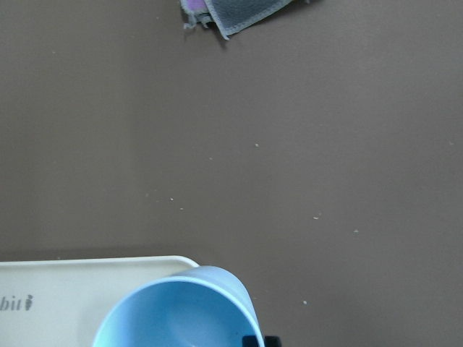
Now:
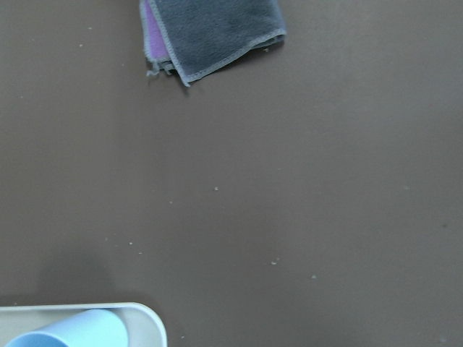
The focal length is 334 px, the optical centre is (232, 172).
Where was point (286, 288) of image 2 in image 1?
[325, 240]
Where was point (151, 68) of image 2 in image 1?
[187, 20]
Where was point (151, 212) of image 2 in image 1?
[191, 169]
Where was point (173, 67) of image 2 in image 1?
[211, 20]
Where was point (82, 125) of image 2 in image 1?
[118, 81]
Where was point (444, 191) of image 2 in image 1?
out of view
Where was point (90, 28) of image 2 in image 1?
out of view
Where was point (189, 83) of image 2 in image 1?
[228, 36]
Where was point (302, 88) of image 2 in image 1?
[344, 41]
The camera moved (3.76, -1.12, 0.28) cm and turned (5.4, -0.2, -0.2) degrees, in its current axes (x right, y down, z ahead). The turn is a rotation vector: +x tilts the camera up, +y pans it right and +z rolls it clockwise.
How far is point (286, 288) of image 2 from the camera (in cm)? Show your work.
Match in image 1: (325, 240)
Lens distortion: small
With the camera's turn undone = (325, 240) rotated by (-5.4, 0.2, 0.2) degrees = (328, 274)
Disparity in x = 328 - 286 = 42 px
Pixels from centre = 328 - 232 = 96 px
Depth = (focal length × move right - pixels from centre × move ahead) / disparity = (334 × 3.76 - 96 × 0.28) / 42 = (1255.84 - 26.88) / 42 = 1228.96 / 42 = 29.3 cm
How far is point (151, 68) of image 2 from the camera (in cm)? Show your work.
Match in image 1: (187, 20)
Lens distortion: small
With the camera's turn undone = (187, 20) rotated by (-5.4, 0.2, 0.2) degrees = (190, 56)
Disparity in x = 190 - 151 = 39 px
Pixels from centre = 190 - 232 = -42 px
Depth = (focal length × move right - pixels from centre × move ahead) / disparity = (334 × 3.76 - (-42) × 0.28) / 39 = (1255.84 - (-11.76)) / 39 = 1267.6 / 39 = 32.5 cm
